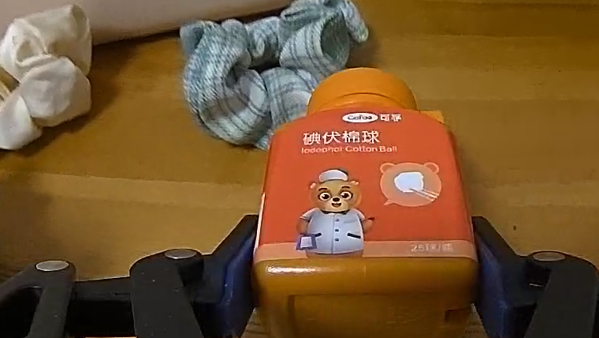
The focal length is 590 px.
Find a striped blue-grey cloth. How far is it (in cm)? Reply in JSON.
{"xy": [252, 77], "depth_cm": 21.8}
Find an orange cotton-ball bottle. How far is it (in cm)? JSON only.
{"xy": [366, 263], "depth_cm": 10.9}
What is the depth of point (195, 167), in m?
0.225
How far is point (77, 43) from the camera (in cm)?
24.3
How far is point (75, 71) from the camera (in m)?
0.232
